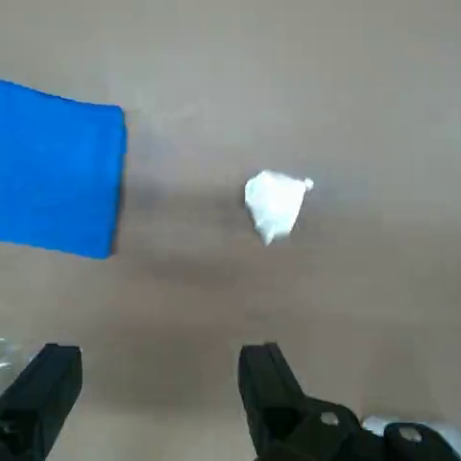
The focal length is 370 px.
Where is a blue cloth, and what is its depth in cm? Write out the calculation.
Position in the image: (45, 157)
Edge pixels: (29, 244), (54, 96)
Apparent size = √((54 - 29)² + (244 - 96)²) = 150 px
Real size ≈ 17.8 cm
Distance from the camera = focal length × real size / apparent size = 370 × 17.8 / 150 = 43.9 cm
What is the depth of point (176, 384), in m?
0.539
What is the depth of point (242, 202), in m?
0.481
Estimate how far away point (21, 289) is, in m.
0.504
